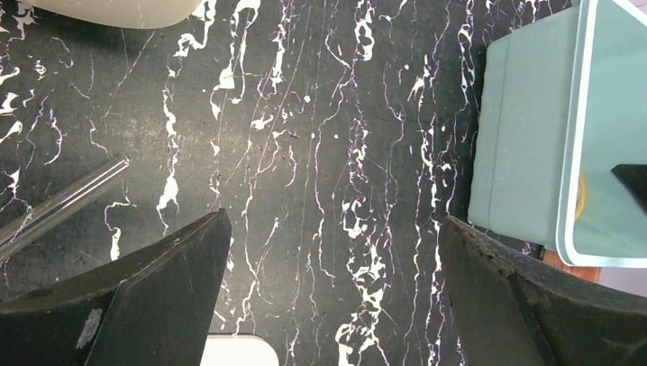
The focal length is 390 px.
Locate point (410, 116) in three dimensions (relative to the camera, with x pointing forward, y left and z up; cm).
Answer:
(44.8, -10.1, 7.7)

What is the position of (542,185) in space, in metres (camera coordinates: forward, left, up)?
(0.396, -0.229, -0.002)

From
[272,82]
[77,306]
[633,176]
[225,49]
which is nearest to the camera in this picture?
[77,306]

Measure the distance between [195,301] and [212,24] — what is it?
0.283 meters

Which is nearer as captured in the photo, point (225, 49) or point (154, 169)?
point (154, 169)

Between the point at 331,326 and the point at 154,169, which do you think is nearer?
the point at 154,169

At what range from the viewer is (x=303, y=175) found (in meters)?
0.385

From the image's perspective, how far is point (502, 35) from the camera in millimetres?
523

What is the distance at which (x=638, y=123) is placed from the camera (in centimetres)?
48.8

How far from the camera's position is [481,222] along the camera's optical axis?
47.4 centimetres

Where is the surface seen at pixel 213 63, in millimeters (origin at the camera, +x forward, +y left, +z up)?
(338, 95, 104)

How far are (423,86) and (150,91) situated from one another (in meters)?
0.297

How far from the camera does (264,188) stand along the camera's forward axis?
36.7 centimetres

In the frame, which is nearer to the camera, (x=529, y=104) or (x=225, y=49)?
(x=225, y=49)

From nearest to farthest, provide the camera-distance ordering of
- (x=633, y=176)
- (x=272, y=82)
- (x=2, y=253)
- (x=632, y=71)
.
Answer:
(x=2, y=253) → (x=272, y=82) → (x=633, y=176) → (x=632, y=71)

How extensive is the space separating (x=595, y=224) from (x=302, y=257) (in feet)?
1.350

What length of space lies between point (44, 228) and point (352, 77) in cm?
29.9

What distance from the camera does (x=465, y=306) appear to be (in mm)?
117

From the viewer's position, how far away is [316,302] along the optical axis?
40.1cm

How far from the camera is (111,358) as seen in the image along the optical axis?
0.075 metres

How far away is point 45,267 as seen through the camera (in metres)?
0.288

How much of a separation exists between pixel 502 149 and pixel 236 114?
1.016ft

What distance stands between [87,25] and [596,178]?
61.3cm
